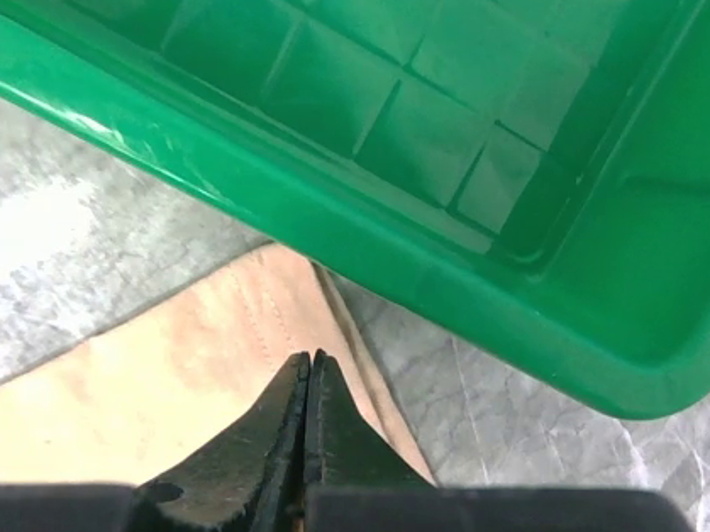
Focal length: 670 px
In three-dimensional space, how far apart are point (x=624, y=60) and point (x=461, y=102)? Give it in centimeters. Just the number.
4.5
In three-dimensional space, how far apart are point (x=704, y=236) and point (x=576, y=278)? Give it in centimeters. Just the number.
3.7
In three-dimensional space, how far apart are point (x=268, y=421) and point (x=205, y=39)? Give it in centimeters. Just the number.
10.2
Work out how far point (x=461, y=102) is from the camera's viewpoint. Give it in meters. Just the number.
0.174
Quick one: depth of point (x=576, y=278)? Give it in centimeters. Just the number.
17.0
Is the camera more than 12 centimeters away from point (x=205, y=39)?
Yes
